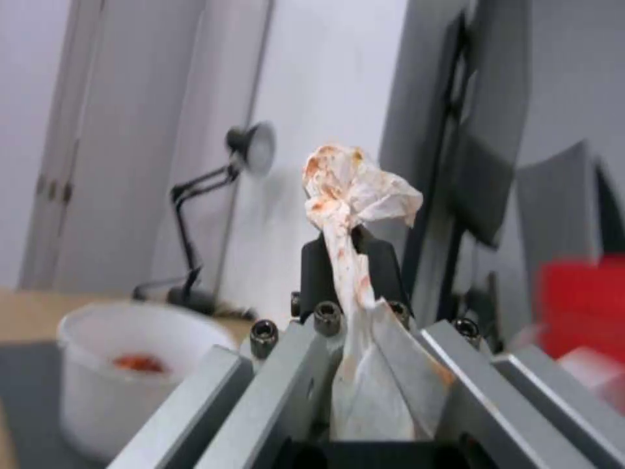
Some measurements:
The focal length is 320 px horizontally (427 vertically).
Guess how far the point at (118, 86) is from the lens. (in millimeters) 1123 millimeters
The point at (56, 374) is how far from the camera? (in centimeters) 47.1 centimeters
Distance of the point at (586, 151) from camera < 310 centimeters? yes
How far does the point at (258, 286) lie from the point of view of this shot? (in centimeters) 110.4 centimeters
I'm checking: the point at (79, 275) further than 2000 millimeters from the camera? no
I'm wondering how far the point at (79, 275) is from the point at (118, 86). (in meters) 0.518 meters
